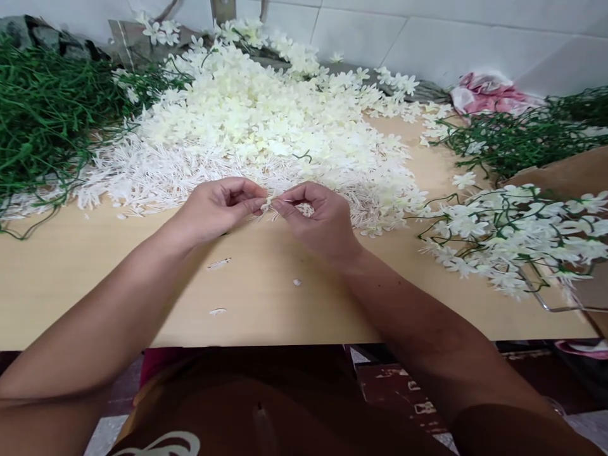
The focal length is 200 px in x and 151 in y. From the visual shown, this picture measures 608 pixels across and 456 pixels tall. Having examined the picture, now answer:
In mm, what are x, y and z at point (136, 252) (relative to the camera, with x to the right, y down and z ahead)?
(-144, 28, 149)

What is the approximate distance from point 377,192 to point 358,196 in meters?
0.026

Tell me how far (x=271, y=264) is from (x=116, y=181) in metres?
0.260

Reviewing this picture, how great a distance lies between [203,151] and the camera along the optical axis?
273 mm

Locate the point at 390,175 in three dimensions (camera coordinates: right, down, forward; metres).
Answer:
(0.136, -0.112, 0.353)

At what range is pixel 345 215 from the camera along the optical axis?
195 mm

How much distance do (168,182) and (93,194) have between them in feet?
0.329

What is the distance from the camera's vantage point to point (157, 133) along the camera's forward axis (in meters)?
0.256

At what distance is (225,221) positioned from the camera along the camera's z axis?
0.167m

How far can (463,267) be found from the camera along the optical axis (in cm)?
30.5

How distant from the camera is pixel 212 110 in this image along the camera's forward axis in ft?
0.890

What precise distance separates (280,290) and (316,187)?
0.164m

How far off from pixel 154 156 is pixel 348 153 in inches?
11.20

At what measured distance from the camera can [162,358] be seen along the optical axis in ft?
0.953

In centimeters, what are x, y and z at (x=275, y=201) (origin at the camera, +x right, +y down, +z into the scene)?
(-3.0, -3.6, 20.4)

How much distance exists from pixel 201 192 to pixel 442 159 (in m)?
0.444

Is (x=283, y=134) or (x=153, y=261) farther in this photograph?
(x=283, y=134)

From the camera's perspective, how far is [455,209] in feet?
1.105

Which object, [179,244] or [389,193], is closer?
[179,244]

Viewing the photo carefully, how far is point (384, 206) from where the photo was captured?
316mm

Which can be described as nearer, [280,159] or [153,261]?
[153,261]
